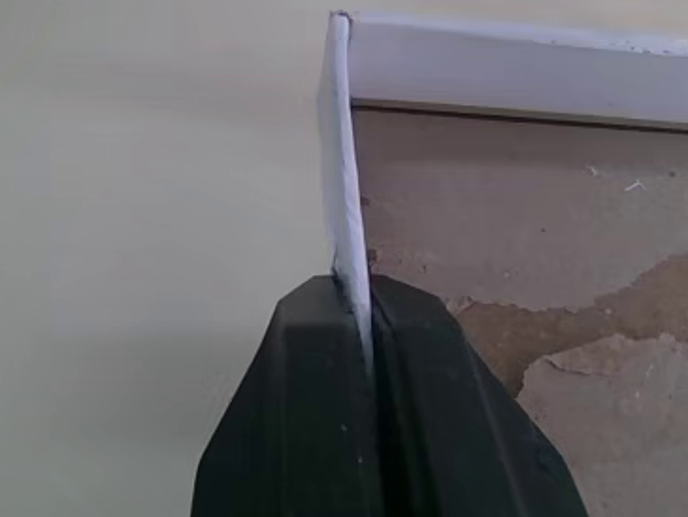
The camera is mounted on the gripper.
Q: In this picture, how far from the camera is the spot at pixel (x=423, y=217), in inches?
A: 4.6 inches
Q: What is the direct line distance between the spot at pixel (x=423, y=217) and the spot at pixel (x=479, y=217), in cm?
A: 0.9 centimetres
